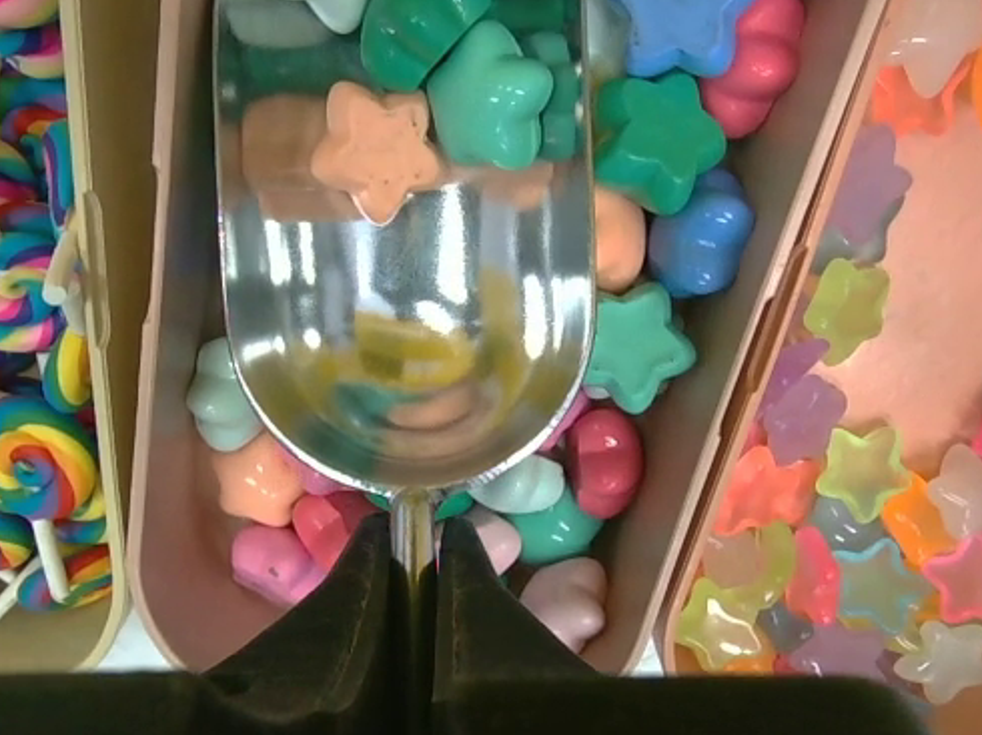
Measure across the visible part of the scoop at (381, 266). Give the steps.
Actual size ≈ 5.9 cm
Endpoints: (224, 272), (590, 260)
Size in the image = √((590 - 224)² + (272 - 260)²) = 366 px
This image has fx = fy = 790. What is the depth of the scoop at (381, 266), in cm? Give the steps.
Distance = focal length × actual size / size in the image = 790 × 5.9 / 366 = 12.7 cm
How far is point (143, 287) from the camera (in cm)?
13.6
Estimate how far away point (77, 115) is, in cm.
11.7
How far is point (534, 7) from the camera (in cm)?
12.4
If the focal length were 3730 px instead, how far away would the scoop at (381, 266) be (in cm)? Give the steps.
Distance = focal length × actual size / size in the image = 3730 × 5.9 / 366 = 60.1 cm
